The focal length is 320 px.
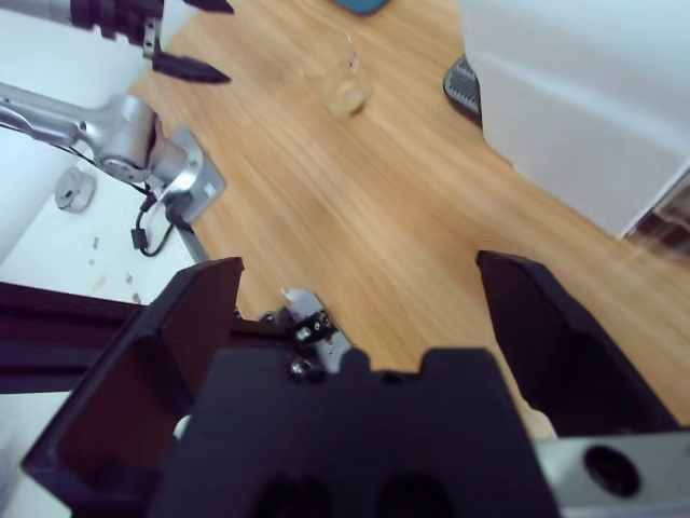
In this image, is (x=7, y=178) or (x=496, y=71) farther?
(x=7, y=178)

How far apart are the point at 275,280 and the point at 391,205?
0.189 meters

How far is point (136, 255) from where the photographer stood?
59.3 cm

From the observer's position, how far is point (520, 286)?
0.310 ft

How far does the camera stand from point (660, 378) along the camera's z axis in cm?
26.4

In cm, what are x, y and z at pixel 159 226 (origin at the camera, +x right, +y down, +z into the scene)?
(-35.3, -8.7, 57.9)

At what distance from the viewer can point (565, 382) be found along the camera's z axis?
0.260 ft

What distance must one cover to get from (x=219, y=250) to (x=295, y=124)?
0.232m

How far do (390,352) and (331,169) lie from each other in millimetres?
264

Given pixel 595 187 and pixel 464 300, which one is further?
pixel 464 300

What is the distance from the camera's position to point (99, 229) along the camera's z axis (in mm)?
664

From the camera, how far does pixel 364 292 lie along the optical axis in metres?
0.390

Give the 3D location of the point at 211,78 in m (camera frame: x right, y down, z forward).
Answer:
(-0.154, -0.213, 0.346)

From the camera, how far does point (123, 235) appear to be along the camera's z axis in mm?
625

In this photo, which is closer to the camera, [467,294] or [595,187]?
[595,187]

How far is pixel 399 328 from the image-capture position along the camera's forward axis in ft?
1.191

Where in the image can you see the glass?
[341,81]

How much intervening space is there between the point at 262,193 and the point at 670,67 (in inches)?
18.07
